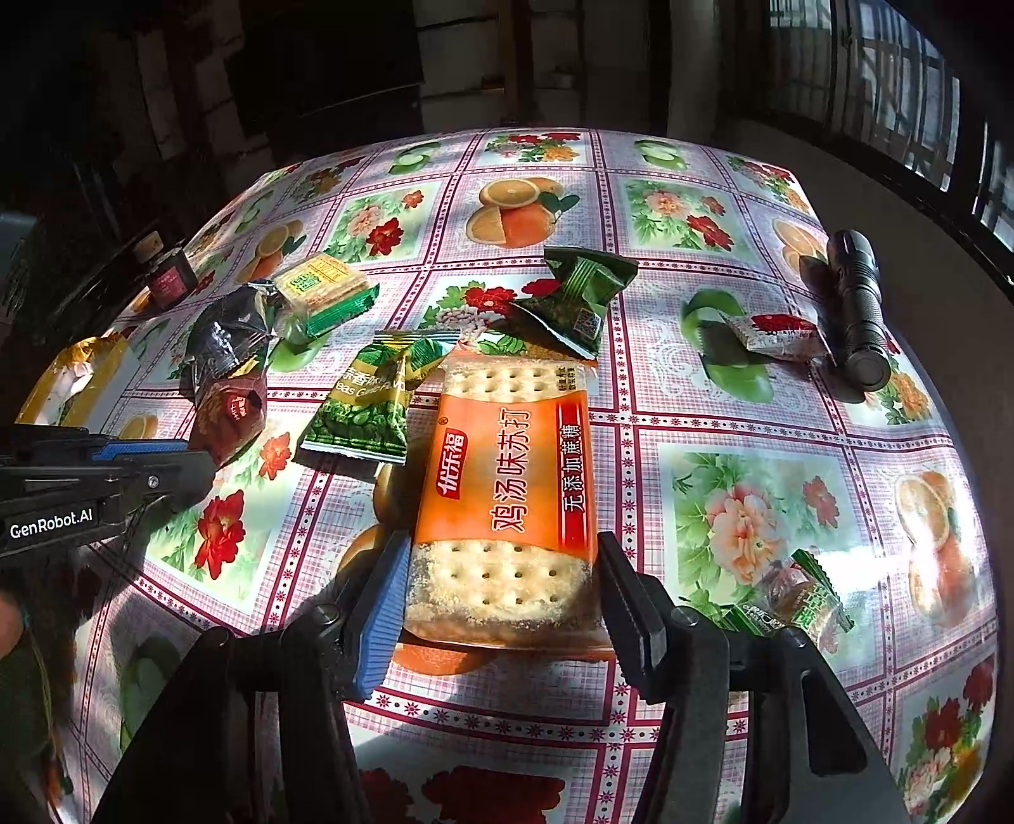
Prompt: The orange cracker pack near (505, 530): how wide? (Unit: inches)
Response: About 2.1 in.

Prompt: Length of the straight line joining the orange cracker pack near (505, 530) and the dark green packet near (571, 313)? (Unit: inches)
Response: Estimated: 4.8 in.

